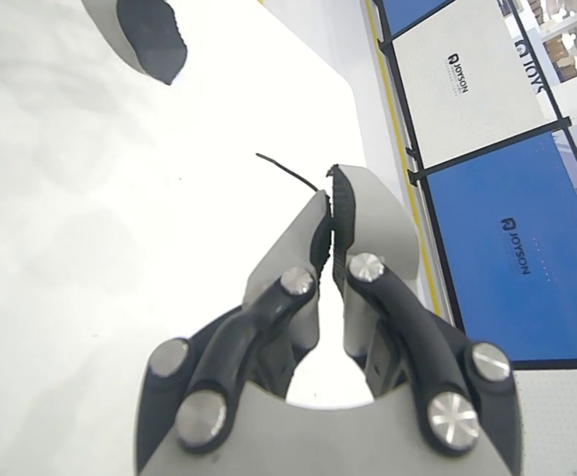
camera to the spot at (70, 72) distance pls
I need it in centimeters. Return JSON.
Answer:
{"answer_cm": 27.1}
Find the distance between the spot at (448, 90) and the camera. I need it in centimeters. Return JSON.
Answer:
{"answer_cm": 224.6}
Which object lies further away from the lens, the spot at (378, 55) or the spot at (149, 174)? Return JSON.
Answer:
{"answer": "spot at (378, 55)"}
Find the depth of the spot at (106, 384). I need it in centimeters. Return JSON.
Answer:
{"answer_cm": 25.4}
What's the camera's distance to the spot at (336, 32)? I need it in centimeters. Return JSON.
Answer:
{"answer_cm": 203.4}
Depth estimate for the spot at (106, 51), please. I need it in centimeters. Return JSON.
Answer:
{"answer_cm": 29.4}
